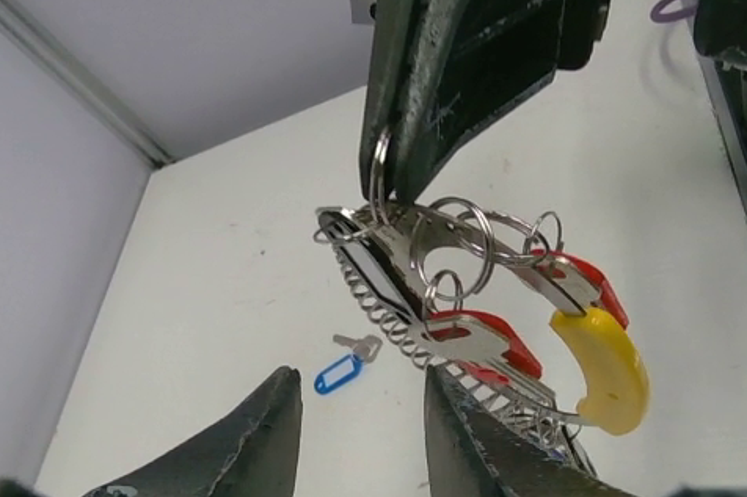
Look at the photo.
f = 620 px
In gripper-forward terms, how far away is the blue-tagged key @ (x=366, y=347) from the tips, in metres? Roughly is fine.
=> approx. 0.23 m
